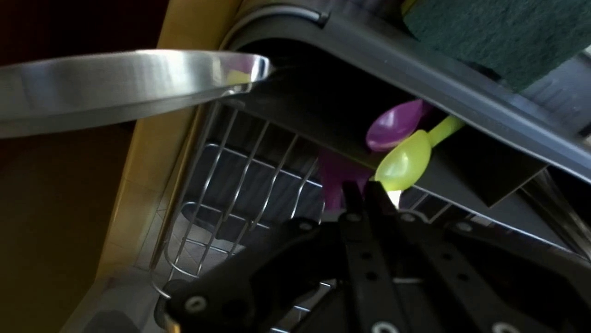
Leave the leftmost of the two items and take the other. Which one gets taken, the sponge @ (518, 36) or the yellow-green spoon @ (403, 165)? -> the sponge
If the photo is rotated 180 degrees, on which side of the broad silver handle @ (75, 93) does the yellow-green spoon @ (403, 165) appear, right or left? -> left
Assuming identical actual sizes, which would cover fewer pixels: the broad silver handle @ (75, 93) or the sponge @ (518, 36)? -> the sponge
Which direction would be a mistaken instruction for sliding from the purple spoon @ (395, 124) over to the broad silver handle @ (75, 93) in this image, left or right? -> right
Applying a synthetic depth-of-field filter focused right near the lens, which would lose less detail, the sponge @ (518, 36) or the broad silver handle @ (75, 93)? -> the broad silver handle
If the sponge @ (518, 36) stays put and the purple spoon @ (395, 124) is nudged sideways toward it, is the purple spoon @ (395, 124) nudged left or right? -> right
